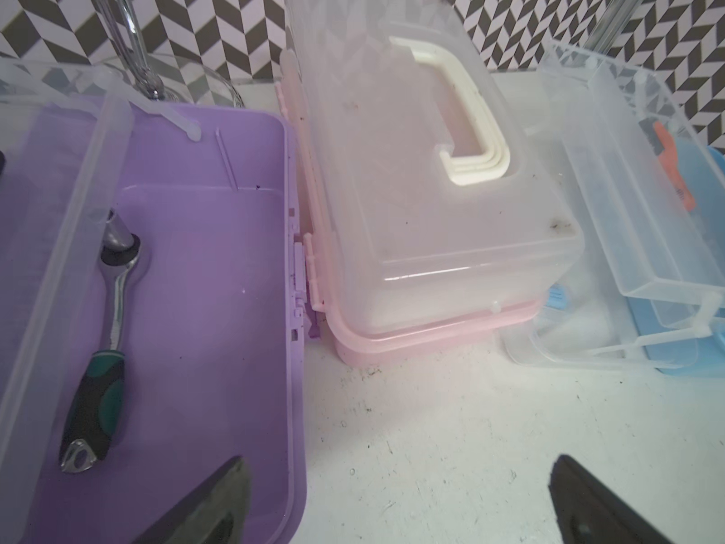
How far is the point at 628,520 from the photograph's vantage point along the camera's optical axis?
56 mm

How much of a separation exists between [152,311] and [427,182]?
8.59 inches

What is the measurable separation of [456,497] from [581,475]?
17.9 cm

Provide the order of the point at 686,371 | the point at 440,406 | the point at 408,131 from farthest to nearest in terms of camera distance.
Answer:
the point at 686,371 > the point at 440,406 > the point at 408,131

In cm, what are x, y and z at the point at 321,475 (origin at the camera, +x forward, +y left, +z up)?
(20.5, 2.7, -13.1)

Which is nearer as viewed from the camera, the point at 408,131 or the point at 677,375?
the point at 408,131

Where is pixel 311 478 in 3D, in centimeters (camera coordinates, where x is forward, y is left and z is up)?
(20.3, 3.4, -13.2)

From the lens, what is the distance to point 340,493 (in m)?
0.202

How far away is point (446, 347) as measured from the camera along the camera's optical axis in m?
0.263

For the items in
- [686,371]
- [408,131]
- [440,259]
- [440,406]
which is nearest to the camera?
[440,259]

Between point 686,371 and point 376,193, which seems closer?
point 376,193

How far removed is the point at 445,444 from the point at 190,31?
0.461 meters

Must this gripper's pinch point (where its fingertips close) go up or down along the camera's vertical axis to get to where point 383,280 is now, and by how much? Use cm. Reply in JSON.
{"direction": "up", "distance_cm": 5.0}

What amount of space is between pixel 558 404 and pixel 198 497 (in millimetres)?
287

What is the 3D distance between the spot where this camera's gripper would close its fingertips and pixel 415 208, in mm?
117

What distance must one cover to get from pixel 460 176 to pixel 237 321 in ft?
0.625

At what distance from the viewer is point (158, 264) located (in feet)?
0.836

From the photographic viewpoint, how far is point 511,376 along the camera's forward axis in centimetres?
26.2

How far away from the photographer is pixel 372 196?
16.7 cm

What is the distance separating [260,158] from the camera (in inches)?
10.52

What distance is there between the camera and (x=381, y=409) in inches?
9.12

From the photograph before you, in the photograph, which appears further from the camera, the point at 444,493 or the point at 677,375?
the point at 677,375

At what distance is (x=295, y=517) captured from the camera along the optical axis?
0.434ft

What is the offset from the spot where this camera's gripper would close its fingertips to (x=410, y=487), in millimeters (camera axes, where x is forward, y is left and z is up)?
(117, -29, -90)

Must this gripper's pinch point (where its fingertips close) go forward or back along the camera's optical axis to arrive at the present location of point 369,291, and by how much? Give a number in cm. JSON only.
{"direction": "forward", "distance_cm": 6.3}

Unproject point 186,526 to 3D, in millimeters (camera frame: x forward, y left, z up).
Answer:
(70, 40, -55)

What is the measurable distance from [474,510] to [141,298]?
0.287m
